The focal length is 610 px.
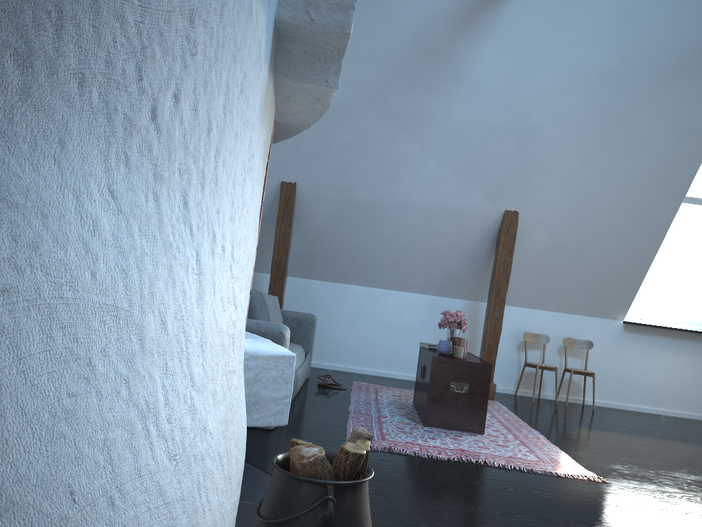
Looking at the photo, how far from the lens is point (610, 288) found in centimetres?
642

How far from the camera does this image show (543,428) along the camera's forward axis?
4.79 metres

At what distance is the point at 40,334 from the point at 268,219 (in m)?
5.68

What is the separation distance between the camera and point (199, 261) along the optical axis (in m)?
1.07

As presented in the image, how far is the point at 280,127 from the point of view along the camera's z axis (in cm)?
207

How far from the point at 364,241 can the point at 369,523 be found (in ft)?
15.2

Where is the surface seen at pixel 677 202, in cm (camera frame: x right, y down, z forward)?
(308, -58, 573)

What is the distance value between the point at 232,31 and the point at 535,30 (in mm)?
4369

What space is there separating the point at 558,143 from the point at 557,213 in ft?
2.47

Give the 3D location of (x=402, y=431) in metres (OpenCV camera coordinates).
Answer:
(0.33, 1.10, 3.98)

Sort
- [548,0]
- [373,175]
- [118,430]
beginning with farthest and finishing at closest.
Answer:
[373,175] > [548,0] > [118,430]

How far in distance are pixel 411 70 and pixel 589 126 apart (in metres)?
1.65

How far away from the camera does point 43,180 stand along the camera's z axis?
76 centimetres

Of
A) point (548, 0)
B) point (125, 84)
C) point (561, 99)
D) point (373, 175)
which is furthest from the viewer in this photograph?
point (373, 175)

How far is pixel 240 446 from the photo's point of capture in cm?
130

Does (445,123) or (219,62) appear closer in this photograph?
(219,62)

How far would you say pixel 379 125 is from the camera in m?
5.56

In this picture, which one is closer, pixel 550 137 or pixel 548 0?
pixel 548 0

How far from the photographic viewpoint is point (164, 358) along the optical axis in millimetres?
904

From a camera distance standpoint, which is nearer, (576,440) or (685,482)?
(685,482)

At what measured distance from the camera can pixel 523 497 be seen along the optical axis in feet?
9.41

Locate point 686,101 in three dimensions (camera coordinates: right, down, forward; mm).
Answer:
(2844, -1374, 5152)

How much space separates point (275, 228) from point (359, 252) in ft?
3.13
